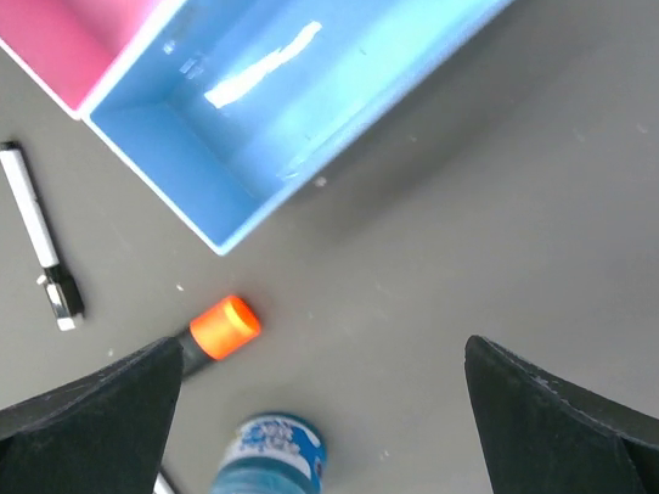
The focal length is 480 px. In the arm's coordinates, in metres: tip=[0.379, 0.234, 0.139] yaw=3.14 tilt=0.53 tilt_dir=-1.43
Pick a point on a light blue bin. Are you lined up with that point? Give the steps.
Light blue bin: pixel (259, 80)
Where the gripper would land: (343, 244)
Gap right in the picture ≈ -0.043 m
Gap up in the picture ≈ 0.083 m
Picture right, in the arm's axes = (cos(yaw), sin(yaw)) = (cos(3.14), sin(3.14)) = (-1.000, 0.002)
Picture up, in the arm's axes = (-sin(yaw), cos(yaw)) = (-0.002, -1.000)
Move = gap right × picture right + gap up × picture up = -0.043 × (-1.000, 0.002) + 0.083 × (-0.002, -1.000) = (0.043, -0.083) m
New position = tip + move = (0.379, 0.234) + (0.043, -0.083) = (0.422, 0.151) m
Length of the move = √(0.043² + (-0.083)²) = 0.093 m
Lined up (within 0.02 m)? 0.093 ≥ 0.02, so no
